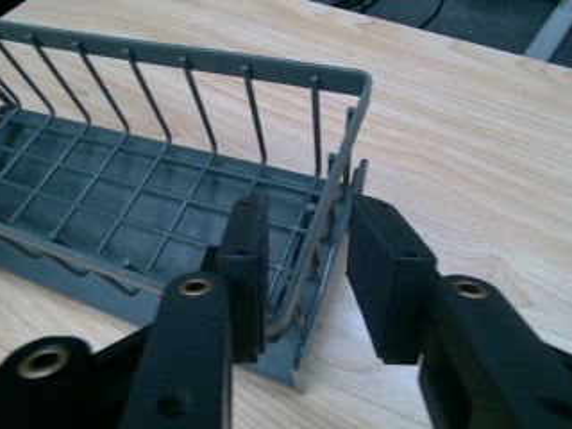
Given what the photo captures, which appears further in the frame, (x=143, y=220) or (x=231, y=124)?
(x=231, y=124)

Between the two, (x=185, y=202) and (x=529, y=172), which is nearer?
(x=185, y=202)

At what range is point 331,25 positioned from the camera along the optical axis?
31.0 cm

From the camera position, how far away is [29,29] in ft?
0.55

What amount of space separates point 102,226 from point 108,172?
0.03m

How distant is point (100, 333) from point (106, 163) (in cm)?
9.3

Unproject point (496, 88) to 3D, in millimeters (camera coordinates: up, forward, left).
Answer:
(83, 257, -138)

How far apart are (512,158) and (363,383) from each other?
0.509 feet

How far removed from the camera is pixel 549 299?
0.605 ft

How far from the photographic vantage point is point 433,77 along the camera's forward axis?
26.8cm

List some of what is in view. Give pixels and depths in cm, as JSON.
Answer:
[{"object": "rack", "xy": [122, 206], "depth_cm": 20.7}]

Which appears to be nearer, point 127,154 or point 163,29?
point 127,154

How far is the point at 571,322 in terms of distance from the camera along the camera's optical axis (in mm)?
178

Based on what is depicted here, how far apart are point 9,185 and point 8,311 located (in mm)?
71

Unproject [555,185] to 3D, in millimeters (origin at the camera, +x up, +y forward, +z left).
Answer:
(16, 216, -148)

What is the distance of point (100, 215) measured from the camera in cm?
20.5

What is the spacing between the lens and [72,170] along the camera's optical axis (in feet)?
0.71

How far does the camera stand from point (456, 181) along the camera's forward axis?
223 millimetres
